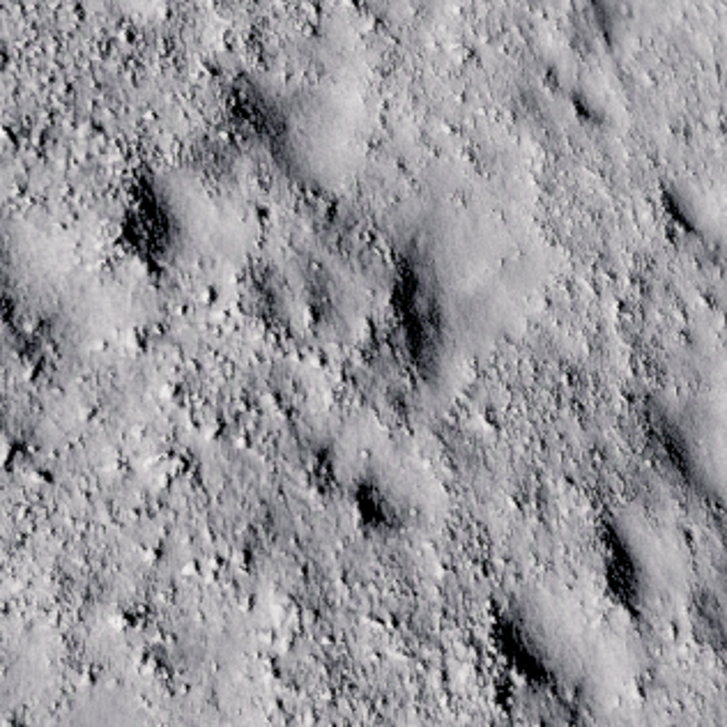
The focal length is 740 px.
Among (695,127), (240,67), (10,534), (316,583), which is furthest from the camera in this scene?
(695,127)

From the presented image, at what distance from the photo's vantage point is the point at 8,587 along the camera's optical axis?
4032 millimetres

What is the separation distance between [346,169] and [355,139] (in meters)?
0.28

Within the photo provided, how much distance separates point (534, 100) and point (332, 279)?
8.92 feet

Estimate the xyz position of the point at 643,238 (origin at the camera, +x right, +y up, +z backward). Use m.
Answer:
(2.54, 1.16, -6.43)

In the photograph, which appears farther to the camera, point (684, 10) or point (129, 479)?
point (684, 10)

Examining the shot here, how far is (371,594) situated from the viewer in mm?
4773

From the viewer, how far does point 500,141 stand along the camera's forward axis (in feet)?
19.7

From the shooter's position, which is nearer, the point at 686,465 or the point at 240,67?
the point at 240,67

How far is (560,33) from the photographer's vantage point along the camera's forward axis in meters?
6.56

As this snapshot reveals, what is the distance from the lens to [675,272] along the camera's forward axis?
6.50 meters

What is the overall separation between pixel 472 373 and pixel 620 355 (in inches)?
57.5

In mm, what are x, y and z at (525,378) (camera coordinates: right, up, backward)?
(1252, -80, -5624)

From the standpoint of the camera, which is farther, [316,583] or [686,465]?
[686,465]

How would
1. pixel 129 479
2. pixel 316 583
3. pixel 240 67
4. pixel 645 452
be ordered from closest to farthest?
pixel 129 479 → pixel 316 583 → pixel 240 67 → pixel 645 452

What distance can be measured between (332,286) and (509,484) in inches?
74.1

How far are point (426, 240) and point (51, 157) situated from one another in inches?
104

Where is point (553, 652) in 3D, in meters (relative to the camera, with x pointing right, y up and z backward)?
(1.29, -1.87, -5.18)

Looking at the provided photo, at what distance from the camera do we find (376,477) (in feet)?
16.3

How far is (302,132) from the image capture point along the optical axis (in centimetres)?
531

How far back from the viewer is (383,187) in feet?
18.0

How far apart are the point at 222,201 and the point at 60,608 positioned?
2.56 m

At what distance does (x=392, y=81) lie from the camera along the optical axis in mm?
5697
